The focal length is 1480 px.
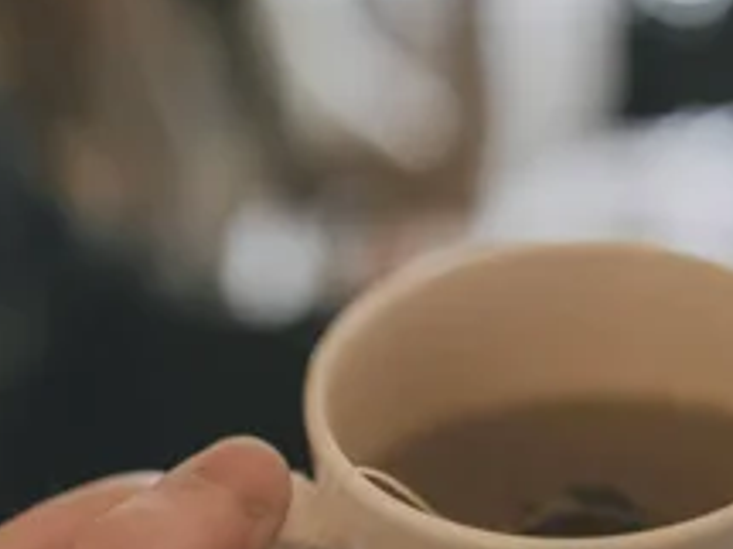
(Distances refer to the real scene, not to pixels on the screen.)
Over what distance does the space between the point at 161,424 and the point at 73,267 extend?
0.49 ft

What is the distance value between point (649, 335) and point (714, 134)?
50.2 inches

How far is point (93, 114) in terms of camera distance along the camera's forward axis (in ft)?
4.65

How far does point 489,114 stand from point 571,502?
174 cm

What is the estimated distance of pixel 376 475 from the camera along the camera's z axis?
11.1 inches

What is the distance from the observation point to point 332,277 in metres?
1.13

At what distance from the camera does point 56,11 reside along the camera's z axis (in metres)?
1.44

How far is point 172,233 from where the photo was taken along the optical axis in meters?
1.35

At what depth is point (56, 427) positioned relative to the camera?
86 centimetres

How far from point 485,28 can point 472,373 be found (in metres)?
1.72

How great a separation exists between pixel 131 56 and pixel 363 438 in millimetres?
1166

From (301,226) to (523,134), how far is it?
672mm

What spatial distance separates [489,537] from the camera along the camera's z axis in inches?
10.0

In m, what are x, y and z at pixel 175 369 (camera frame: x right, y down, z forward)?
(-0.10, 0.05, 0.79)

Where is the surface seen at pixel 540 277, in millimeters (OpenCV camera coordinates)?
(41, 1, 345)

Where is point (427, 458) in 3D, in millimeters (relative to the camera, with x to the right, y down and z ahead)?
(14, 41, 332)

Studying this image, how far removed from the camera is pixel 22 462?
853 millimetres

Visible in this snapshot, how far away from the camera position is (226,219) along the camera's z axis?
1.48m

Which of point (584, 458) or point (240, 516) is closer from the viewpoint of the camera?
point (240, 516)
